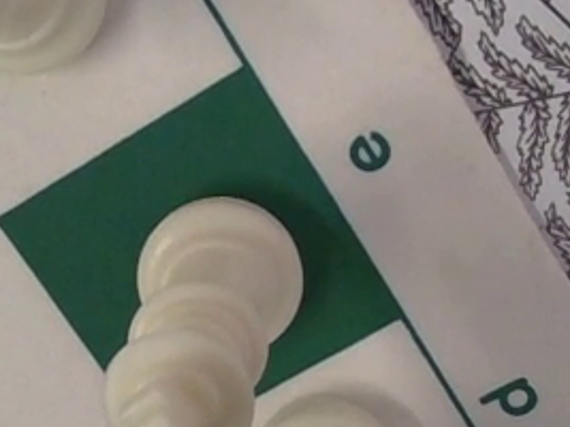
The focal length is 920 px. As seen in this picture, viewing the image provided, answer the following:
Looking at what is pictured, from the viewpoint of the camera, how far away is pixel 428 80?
108 millimetres

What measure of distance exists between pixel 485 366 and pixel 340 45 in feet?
0.145

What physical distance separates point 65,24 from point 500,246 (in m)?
0.058

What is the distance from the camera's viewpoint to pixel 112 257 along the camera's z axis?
0.115 meters

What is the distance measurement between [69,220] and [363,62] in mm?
41

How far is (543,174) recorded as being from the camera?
111 millimetres

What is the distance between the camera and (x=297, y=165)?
11.1cm

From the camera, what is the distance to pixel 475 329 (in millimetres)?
115

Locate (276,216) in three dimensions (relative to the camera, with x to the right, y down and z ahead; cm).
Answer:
(-0.1, 0.0, 11.3)

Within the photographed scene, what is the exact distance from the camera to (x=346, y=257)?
11.4cm

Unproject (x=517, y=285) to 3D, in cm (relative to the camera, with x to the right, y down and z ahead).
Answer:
(2.9, 0.9, 11.3)

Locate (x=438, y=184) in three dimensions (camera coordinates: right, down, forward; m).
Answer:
(0.019, -0.003, 0.111)

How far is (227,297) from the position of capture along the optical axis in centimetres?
8.9

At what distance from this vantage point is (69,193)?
114 mm

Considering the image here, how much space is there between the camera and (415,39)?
0.350ft
